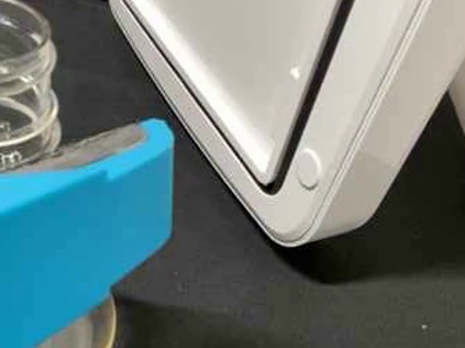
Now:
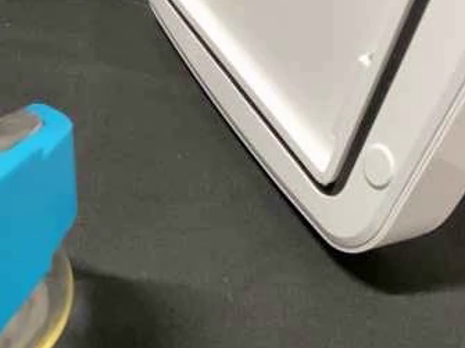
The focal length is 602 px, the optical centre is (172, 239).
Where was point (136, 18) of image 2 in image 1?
[96, 21]
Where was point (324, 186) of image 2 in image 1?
[265, 186]
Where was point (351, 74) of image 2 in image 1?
[285, 84]
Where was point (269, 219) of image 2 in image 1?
[218, 216]
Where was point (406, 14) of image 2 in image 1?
[327, 33]
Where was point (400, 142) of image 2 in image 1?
[325, 147]
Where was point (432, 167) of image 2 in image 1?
[353, 169]
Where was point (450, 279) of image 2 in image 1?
[380, 269]
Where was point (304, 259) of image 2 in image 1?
[248, 253]
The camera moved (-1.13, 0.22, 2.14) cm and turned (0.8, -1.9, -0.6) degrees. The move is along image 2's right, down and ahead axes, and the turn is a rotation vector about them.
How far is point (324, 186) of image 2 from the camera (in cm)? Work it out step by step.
In image 1: (265, 186)
Lens distortion: small
Corrected for the turn = (265, 186) rotated by (-0.8, 1.9, 0.6) degrees = (286, 195)
Shift in x = 286 − 324 = -38 px
Pixels from centre = 286 − 172 = 114 px
Depth = (focal length × move right − pixels from centre × move ahead) ÷ shift = (602 × (-1.13) − 114 × 2.14) ÷ (-38) = (-680.26 − 243.96) ÷ (-38) = -924.22 ÷ (-38) = 24.3 cm
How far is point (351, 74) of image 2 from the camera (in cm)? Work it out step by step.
In image 1: (285, 84)
Lens distortion: small
Corrected for the turn = (285, 84) rotated by (-0.8, 1.9, 0.6) degrees = (307, 93)
Shift in x = 307 − 351 = -44 px
Pixels from centre = 307 − 172 = 135 px
Depth = (focal length × move right − pixels from centre × move ahead) ÷ shift = (602 × (-1.13) − 135 × 2.14) ÷ (-44) = (-680.26 − 288.9) ÷ (-44) = -969.16 ÷ (-44) = 22.0 cm
